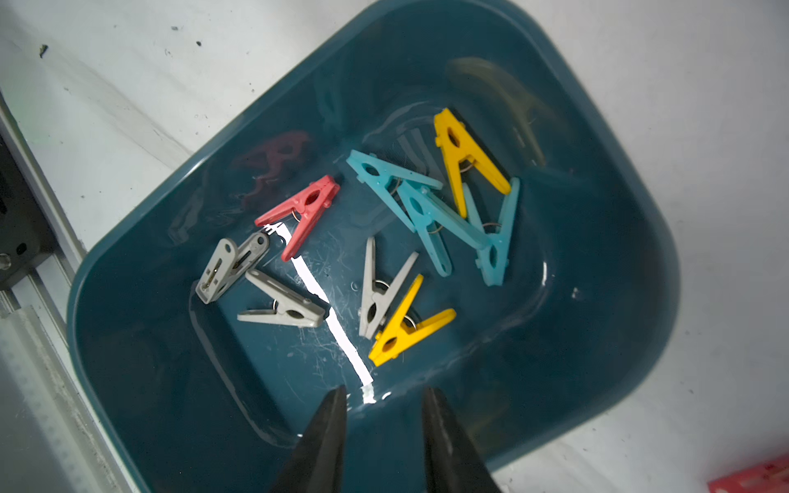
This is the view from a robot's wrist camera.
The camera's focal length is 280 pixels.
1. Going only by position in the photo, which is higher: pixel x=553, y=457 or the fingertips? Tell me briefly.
The fingertips are higher in the photo.
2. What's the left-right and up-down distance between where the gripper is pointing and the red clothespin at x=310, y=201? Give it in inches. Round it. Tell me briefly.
It needs 2 inches left and 1 inch up.
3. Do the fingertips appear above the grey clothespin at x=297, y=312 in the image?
No.
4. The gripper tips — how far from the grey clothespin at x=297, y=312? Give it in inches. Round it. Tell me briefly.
I'd put it at 4 inches.
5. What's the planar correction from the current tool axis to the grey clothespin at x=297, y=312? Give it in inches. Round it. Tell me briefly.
You'd move 2 inches left and 1 inch down.
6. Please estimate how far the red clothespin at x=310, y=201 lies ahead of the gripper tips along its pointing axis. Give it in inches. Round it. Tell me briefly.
That'd be 4 inches.
